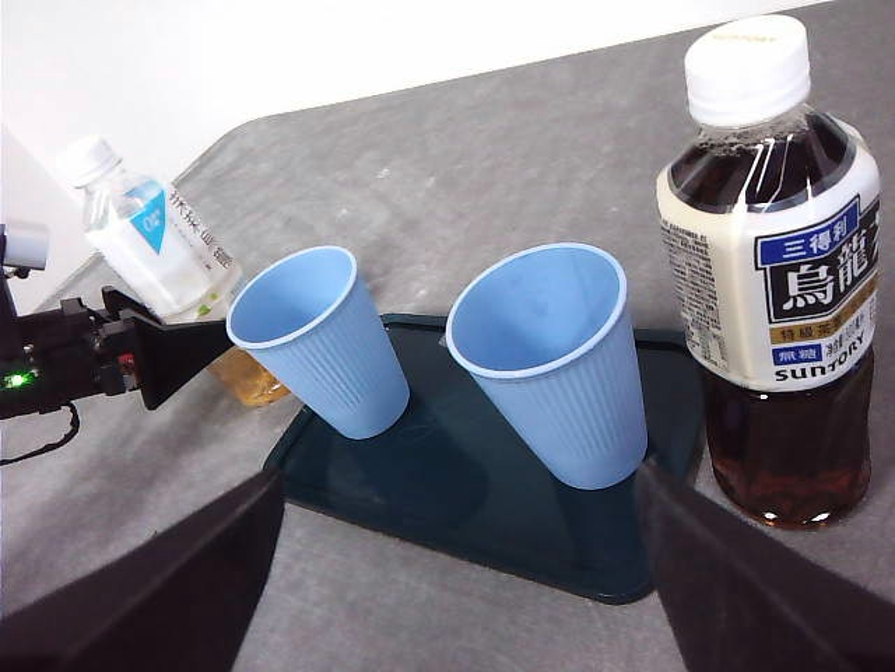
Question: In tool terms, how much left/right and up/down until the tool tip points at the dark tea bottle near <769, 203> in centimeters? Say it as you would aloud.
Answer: right eight centimetres, up four centimetres

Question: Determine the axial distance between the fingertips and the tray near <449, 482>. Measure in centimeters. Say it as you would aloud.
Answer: twenty centimetres

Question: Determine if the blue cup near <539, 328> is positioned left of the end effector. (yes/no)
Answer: no

